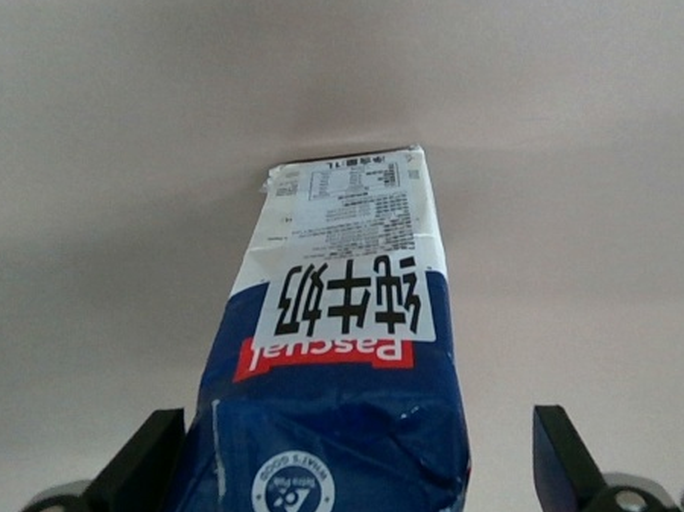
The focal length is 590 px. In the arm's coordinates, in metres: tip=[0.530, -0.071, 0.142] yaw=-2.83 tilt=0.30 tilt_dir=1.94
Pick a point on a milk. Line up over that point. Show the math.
Milk: pixel (342, 292)
Going straight down, the gripper lands at: (368, 207)
Offset right in the picture ≈ -0.004 m
Offset up in the picture ≈ 0.032 m, after correcting for the viewing angle (in raw pixels, the point is below the landing spot)
Picture right, in the arm's axes = (cos(yaw), sin(yaw)) = (cos(-2.83), sin(-2.83)) = (-0.952, -0.307)
Picture up, in the arm's axes = (-sin(yaw), cos(yaw)) = (0.307, -0.952)
Move = offset right * picture right + offset up * picture up = -0.004 * (-0.952, -0.307) + 0.032 * (0.307, -0.952) = (0.014, -0.029) m
Goal = tip + move = (0.530, -0.071) + (0.014, -0.029) = (0.544, -0.100) m
Length of the move = sqrt(0.014^2 + (-0.029)^2) = 0.032 m
Already lined up (within 0.02 m)? 0.032 >= 0.02, so no
